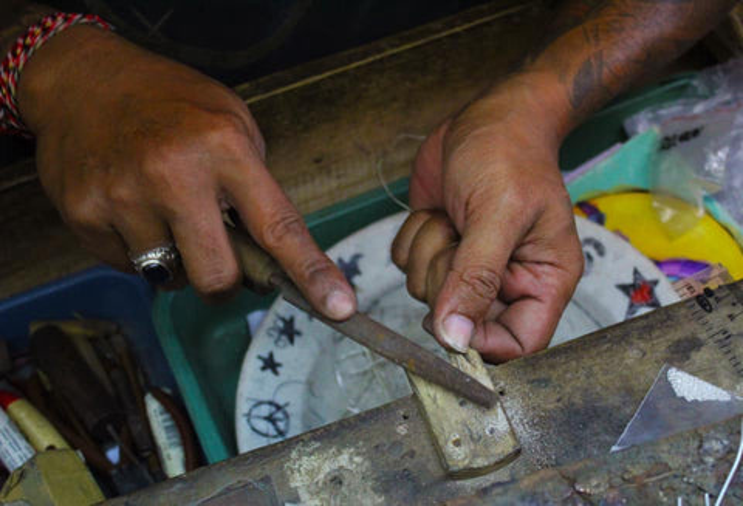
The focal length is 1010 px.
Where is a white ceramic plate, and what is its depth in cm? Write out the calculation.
Location: (359, 378)
Edge pixels: (239, 384), (647, 260)
Size in the image = √((647 - 239)² + (384 - 260)²) = 426 px
Physical size ≈ 25.3 cm
Depth = focal length × physical size / size in the image = 1010 × 25.3 / 426 = 60.0 cm
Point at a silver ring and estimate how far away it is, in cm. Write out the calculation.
Location: (157, 263)
Edge pixels: (135, 268), (180, 259)
Size in the image = √((180 - 135)² + (268 - 259)²) = 46 px
Physical size ≈ 2.2 cm
Depth = focal length × physical size / size in the image = 1010 × 2.2 / 46 = 48.3 cm
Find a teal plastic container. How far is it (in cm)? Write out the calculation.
Location: (223, 327)
Edge pixels: (177, 373), (688, 76)
Size in the image = √((688 - 177)² + (373 - 76)²) = 591 px
Physical size ≈ 37.7 cm
Depth = focal length × physical size / size in the image = 1010 × 37.7 / 591 = 64.4 cm
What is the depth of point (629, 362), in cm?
40.1
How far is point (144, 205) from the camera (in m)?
0.473
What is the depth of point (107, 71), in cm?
50.7
